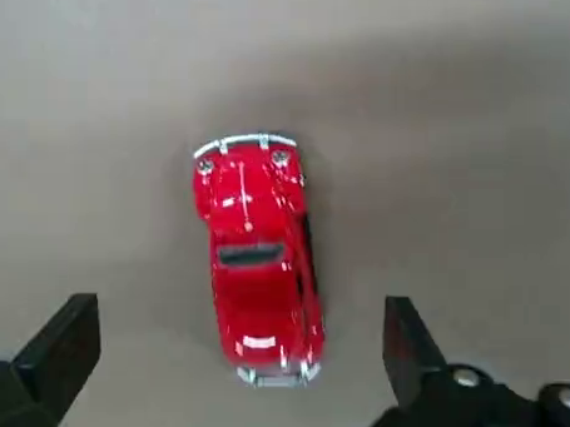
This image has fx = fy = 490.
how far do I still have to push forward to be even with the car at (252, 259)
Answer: 3.1 centimetres
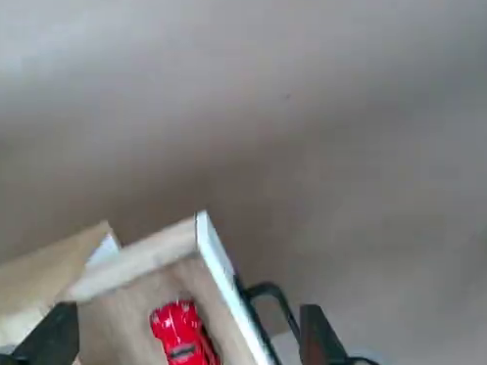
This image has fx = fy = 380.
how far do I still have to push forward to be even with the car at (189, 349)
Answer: 18.7 centimetres
